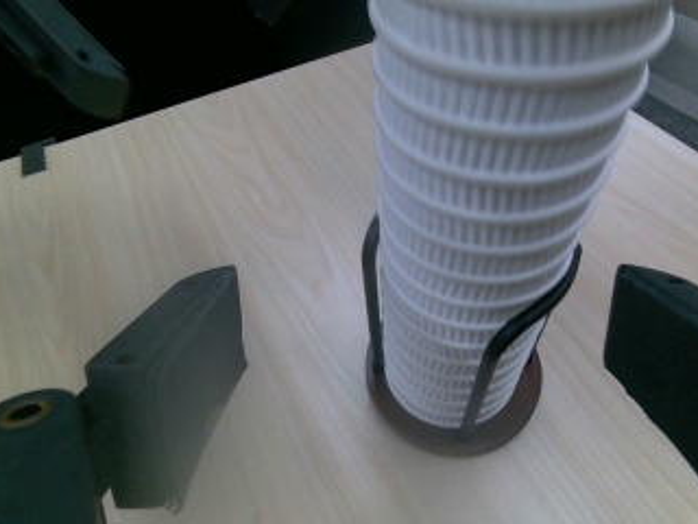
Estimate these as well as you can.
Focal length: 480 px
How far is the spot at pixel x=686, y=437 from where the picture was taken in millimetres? About 75 millimeters.
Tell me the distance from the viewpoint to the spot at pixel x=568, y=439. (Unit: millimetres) About 265 millimeters.
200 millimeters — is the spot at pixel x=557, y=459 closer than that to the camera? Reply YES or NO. NO.
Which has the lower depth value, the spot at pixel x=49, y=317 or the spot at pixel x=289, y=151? The spot at pixel x=49, y=317.
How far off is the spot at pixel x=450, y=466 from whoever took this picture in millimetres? About 262 millimeters.
